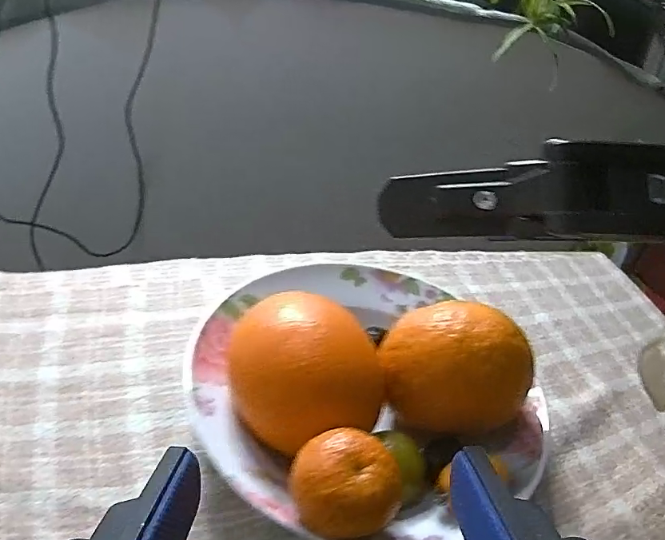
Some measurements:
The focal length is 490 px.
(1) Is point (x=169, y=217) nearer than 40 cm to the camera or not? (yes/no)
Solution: no
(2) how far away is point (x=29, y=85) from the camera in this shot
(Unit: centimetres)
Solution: 42.7 cm
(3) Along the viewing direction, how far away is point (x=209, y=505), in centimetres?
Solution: 19.0 cm
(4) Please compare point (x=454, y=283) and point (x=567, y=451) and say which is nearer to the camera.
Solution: point (x=567, y=451)
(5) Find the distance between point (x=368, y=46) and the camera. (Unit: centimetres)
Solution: 56.0 cm
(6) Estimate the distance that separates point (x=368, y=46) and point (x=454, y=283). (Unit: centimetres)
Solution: 34.9 cm
